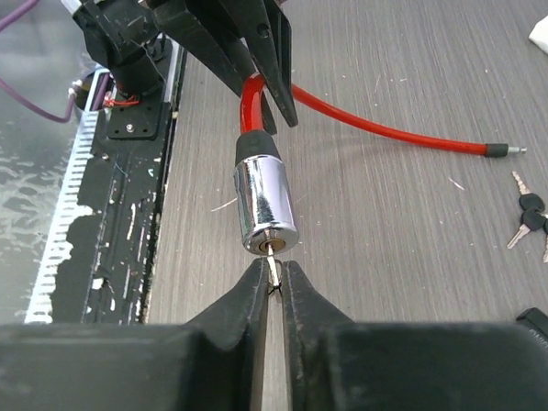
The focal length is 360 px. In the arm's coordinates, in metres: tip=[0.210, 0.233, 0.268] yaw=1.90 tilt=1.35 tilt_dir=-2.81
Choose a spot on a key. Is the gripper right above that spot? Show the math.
Key: at (533, 220)
Going straight down, the gripper lands at: (274, 353)
Error right in the image ≈ 0.306 m
Error up in the image ≈ 0.147 m
Image right, in the arm's axes = (cos(yaw), sin(yaw)) = (cos(1.90), sin(1.90)) = (-0.323, 0.946)
Image up, in the arm's axes = (-sin(yaw), cos(yaw)) = (-0.946, -0.323)
Move = error right · image right + error up · image up = 0.306 · (-0.323, 0.946) + 0.147 · (-0.946, -0.323) = (-0.238, 0.242) m
Goal = tip + move = (0.210, 0.233) + (-0.238, 0.242) = (-0.028, 0.475) m
Length of the move = √((-0.238)² + 0.242²) = 0.339 m
Lined up (within 0.02 m)? 0.339 ≥ 0.02, so no
